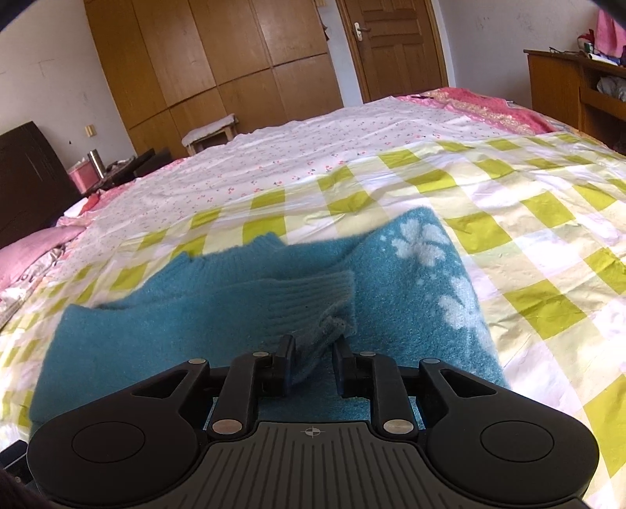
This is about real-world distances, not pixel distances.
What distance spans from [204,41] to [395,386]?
7.615 feet

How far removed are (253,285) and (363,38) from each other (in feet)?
9.049

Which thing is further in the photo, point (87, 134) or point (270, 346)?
point (87, 134)

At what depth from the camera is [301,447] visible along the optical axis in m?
0.051

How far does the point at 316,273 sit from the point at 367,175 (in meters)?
0.235

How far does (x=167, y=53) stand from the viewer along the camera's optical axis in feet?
4.895

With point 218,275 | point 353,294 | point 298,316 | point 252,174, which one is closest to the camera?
point 298,316

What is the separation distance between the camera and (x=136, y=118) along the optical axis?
1771 millimetres

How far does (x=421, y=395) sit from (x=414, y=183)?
0.324 metres

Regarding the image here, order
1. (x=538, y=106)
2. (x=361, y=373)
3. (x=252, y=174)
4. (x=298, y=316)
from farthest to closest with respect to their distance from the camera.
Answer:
1. (x=538, y=106)
2. (x=252, y=174)
3. (x=298, y=316)
4. (x=361, y=373)

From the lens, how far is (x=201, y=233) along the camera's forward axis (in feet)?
1.303

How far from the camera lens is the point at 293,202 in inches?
16.35

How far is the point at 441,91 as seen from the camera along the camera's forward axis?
3.095 ft

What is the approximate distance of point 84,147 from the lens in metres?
1.351

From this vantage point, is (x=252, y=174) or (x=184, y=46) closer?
(x=252, y=174)

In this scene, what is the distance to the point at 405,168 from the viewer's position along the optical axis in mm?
402

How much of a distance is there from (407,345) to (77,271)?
2.293 feet

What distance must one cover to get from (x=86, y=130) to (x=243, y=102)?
1159mm

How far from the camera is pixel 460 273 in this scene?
0.562ft

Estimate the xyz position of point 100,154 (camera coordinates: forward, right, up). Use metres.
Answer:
(1.519, -1.488, 0.816)

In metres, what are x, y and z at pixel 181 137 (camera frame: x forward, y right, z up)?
(1.933, -1.025, 1.032)

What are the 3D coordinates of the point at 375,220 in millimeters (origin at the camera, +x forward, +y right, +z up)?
(296, 64, 52)

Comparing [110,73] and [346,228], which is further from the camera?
[110,73]
